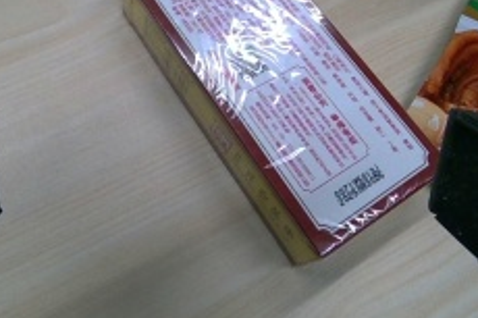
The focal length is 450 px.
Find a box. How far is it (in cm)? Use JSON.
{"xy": [281, 82], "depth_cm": 15.5}
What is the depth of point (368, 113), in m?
0.153
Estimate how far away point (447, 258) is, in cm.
15.9
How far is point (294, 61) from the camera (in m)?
0.159
